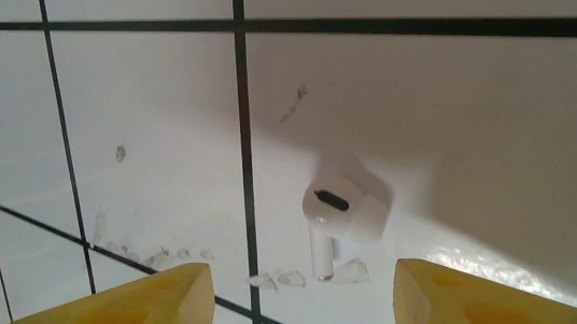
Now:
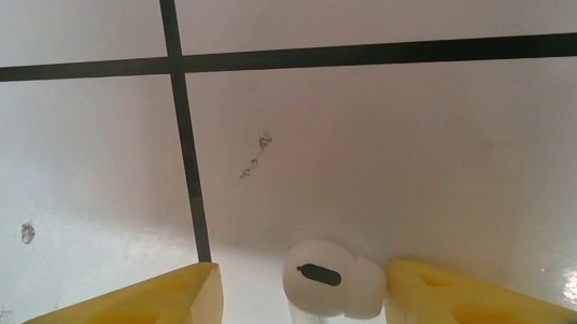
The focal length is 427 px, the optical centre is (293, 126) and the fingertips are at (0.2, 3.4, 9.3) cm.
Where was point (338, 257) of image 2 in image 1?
[350, 191]
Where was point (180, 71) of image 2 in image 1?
[242, 31]
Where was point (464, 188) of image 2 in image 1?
[457, 146]
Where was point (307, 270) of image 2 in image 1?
[322, 195]
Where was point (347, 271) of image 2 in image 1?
[355, 204]
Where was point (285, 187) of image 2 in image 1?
[314, 132]
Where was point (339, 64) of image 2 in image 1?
[363, 32]
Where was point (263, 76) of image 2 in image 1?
[304, 40]
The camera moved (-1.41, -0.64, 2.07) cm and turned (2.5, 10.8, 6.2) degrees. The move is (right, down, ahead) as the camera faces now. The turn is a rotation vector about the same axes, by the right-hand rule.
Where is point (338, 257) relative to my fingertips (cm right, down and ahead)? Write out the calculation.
Match in image 1: (350, 191)
Lens distortion: small
With the camera's turn undone = (350, 191) rotated by (-2.5, -10.8, -6.2) degrees = (277, 207)
Disparity in x = 277 − 338 = -61 px
Pixels from centre = 277 − 293 = -16 px
Depth = (focal length × move right − pixels from centre × move ahead) ÷ disparity = (427 × (-1.41) − (-16) × 2.07) ÷ (-61) = (-602.07 − (-33.12)) ÷ (-61) = -568.95 ÷ (-61) = 9.3 cm
Right of the camera = (x − centre x) × depth ÷ focal length = (338 − 293) × 9.3 ÷ 427 = 1.0 cm
Down from the camera = (y − centre y) × depth ÷ focal length = (257 − 126) × 9.3 ÷ 427 = 2.9 cm
From the fingertips = (right, down, depth) − fingertips = (1.0, 2.9, 9.3) − (0.2, 3.4, 9.3) = (0.8, -0.5, 0.0) cm
Between the fingers? yes
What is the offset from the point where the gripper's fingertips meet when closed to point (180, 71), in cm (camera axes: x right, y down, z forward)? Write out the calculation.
Match in image 1: (242, 31)
Lens distortion: small
With the camera's turn undone = (242, 31) rotated by (-2.5, -10.8, -6.2) degrees = (149, 57)
Disparity in x = 149 − 180 = -31 px
Pixels from centre = 149 − 293 = -144 px
Depth = (focal length × move right − pixels from centre × move ahead) ÷ disparity = (427 × (-1.41) − (-144) × 2.07) ÷ (-31) = (-602.07 − (-298.08)) ÷ (-31) = -303.99 ÷ (-31) = 9.8 cm
Right of the camera = (x − centre x) × depth ÷ focal length = (180 − 293) × 9.8 ÷ 427 = -2.6 cm
Down from the camera = (y − centre y) × depth ÷ focal length = (71 − 126) × 9.8 ÷ 427 = -1.3 cm
From the fingertips = (right, down, depth) − fingertips = (-2.6, -1.3, 9.8) − (0.2, 3.4, 9.3) = (-2.8, -4.7, 0.5) cm
Between the fingers? no
